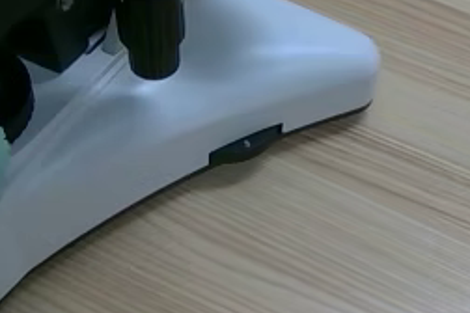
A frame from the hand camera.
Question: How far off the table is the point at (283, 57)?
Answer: 1.9 inches.

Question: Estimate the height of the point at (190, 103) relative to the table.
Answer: 2.0 inches.

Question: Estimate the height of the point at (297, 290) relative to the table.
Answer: 0.0 inches.

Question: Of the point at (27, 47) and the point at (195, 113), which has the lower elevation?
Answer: The point at (195, 113).

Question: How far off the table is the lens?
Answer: 12.1 inches.

